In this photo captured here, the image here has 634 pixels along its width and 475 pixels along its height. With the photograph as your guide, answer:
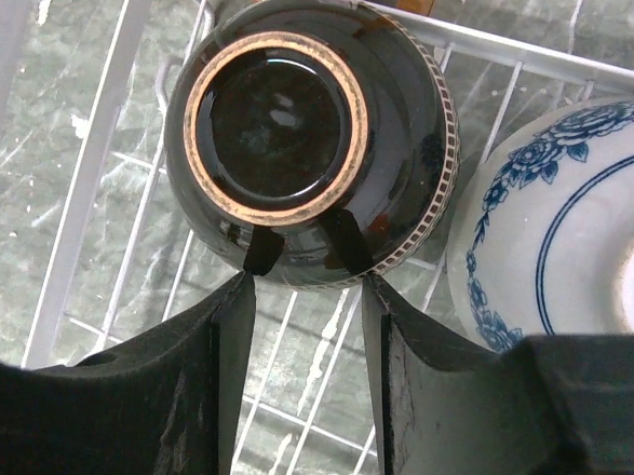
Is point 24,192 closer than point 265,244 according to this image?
No

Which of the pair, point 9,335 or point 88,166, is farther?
point 9,335

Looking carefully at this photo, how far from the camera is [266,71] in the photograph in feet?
0.397

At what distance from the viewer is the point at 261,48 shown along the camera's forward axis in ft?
0.387

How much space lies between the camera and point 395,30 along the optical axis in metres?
0.132

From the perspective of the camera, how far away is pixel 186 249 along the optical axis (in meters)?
0.241

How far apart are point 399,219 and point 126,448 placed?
92 millimetres

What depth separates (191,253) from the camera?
24.1 centimetres

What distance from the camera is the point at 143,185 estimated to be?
0.800ft

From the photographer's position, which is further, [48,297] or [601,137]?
[48,297]

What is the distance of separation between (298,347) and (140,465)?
0.551 ft

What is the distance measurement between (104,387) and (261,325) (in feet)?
0.608

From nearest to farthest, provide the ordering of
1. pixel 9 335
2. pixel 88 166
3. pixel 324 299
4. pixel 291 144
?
pixel 291 144, pixel 324 299, pixel 88 166, pixel 9 335

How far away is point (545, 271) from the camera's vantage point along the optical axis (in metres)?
0.120

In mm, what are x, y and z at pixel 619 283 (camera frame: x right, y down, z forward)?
(79, 12, 109)

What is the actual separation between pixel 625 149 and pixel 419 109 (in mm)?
58

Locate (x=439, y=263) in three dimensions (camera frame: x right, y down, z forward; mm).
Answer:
(61, 13, 212)

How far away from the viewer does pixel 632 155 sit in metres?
0.114

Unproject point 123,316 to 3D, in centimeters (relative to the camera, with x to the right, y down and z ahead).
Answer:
(-11.5, 4.7, 25.4)

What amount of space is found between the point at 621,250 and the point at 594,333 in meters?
0.024

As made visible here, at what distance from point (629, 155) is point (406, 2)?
107mm

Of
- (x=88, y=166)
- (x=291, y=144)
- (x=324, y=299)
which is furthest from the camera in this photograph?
(x=88, y=166)

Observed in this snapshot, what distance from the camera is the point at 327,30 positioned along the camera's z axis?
12.7 cm
